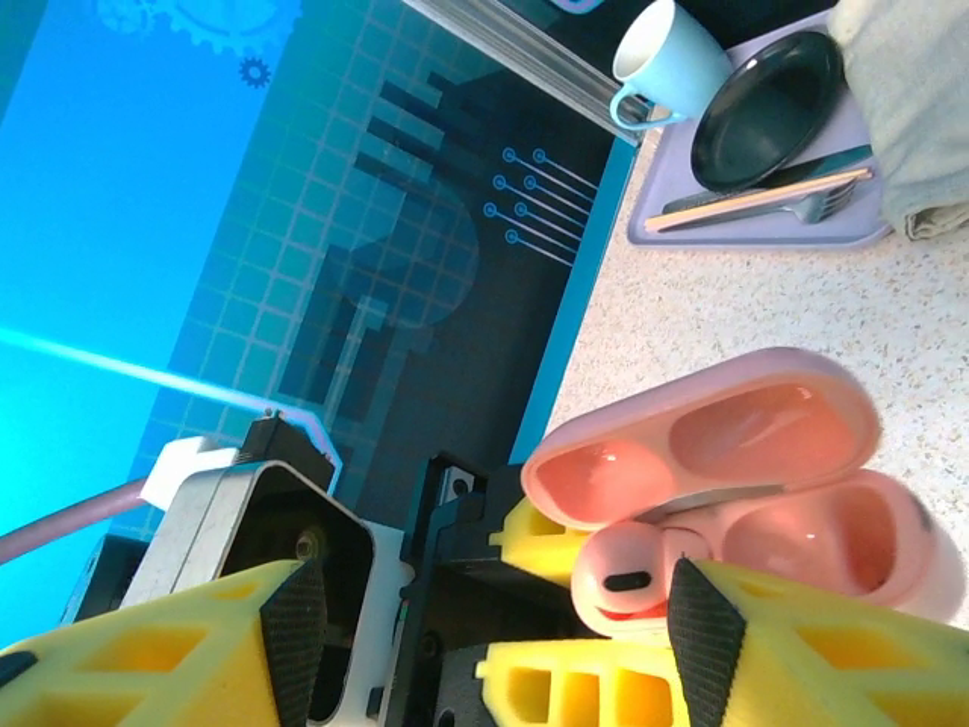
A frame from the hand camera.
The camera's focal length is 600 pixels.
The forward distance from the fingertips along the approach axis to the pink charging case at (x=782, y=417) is 0.006 m.
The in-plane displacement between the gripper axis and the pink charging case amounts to 0.042 m to the right and 0.028 m up.
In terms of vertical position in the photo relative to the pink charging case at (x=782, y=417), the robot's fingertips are further down.
